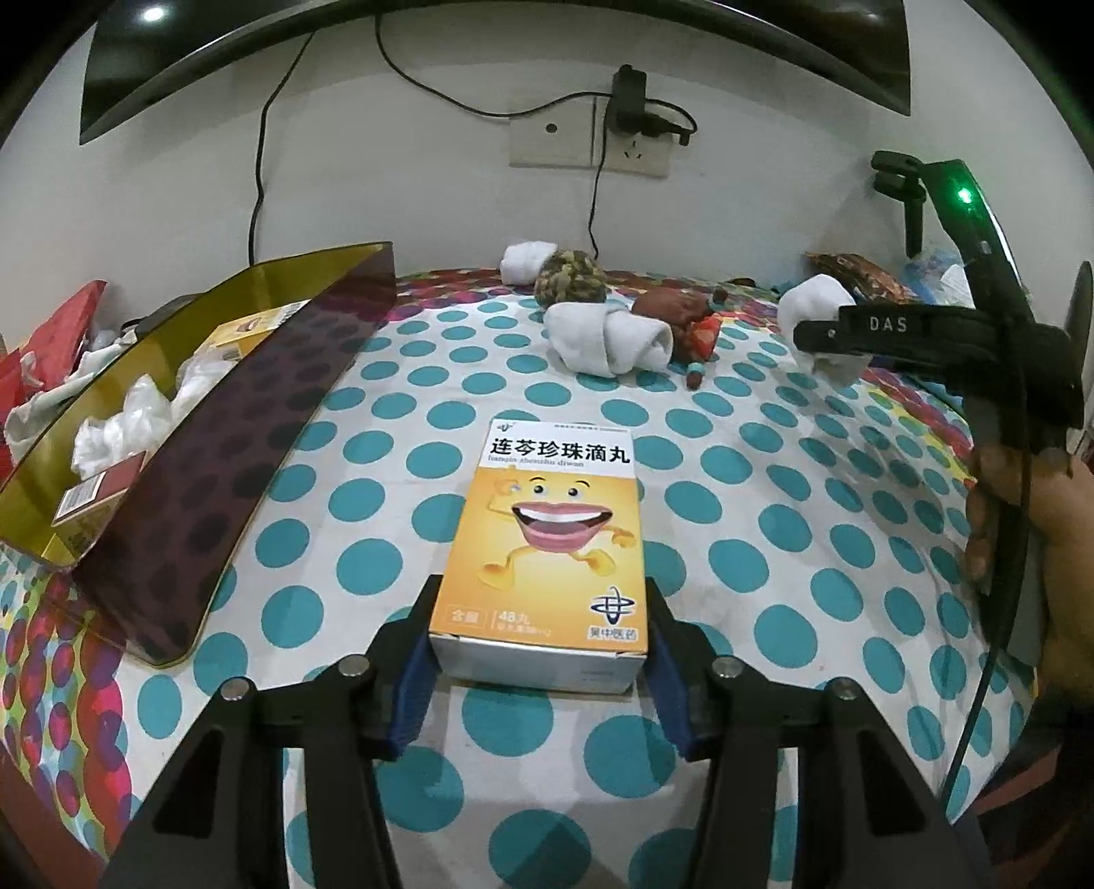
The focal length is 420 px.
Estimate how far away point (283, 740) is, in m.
0.058
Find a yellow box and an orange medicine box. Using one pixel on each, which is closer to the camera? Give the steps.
Yellow box: at (233, 340), depth ≈ 20.2 cm
Orange medicine box: at (541, 600), depth ≈ 9.7 cm
Compare the depths: 9.7 < 20.2
Answer: orange medicine box
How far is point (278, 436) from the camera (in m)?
0.170
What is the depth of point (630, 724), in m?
0.099
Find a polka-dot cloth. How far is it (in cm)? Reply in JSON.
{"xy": [803, 513], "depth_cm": 15.9}
